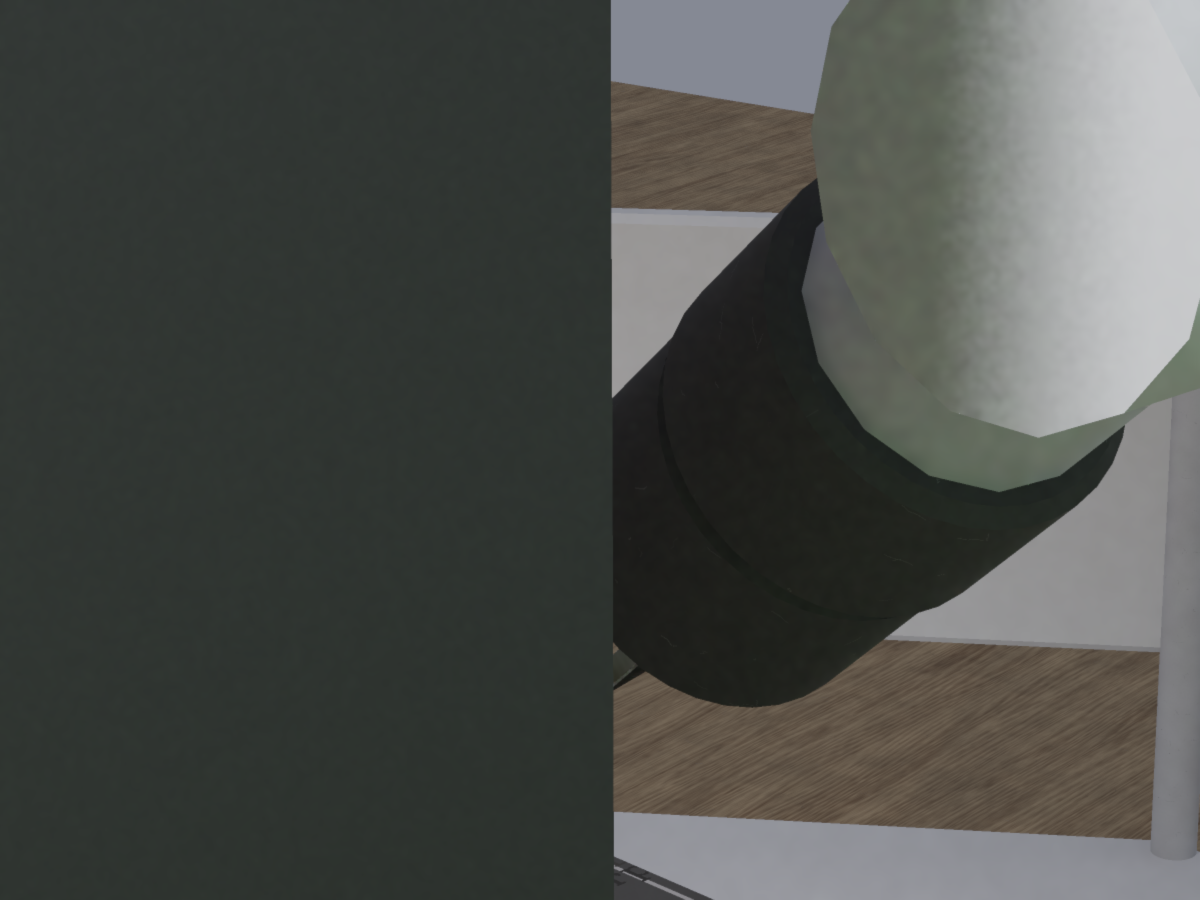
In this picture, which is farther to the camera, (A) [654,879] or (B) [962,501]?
(A) [654,879]

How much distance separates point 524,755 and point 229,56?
9.2cm

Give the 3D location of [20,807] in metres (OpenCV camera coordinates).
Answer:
(-0.062, 0.038, 0.379)

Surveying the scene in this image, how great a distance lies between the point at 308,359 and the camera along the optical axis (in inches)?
15.00

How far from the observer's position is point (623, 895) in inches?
36.87

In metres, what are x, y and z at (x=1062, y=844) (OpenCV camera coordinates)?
(0.284, 0.242, 2.168)

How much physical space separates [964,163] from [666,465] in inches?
4.68

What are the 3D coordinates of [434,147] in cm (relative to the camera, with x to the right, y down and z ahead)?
(-1.8, -3.3, 38.1)

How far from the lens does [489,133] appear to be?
1.261ft

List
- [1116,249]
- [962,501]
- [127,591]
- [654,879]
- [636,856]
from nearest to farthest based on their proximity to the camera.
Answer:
1. [127,591]
2. [1116,249]
3. [962,501]
4. [654,879]
5. [636,856]

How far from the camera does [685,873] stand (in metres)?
2.131

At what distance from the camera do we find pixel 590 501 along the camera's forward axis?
0.404m

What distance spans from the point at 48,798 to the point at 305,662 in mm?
32

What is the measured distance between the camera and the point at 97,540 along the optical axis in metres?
0.375

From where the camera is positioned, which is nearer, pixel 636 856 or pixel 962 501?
pixel 962 501

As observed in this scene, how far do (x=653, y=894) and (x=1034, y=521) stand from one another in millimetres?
356

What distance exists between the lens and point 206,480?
379mm

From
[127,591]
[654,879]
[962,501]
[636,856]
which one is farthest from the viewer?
[636,856]

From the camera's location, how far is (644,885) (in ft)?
3.091

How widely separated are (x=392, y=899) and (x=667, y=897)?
0.536 meters

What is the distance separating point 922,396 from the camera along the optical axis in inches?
22.79

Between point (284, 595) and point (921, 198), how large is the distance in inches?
7.13
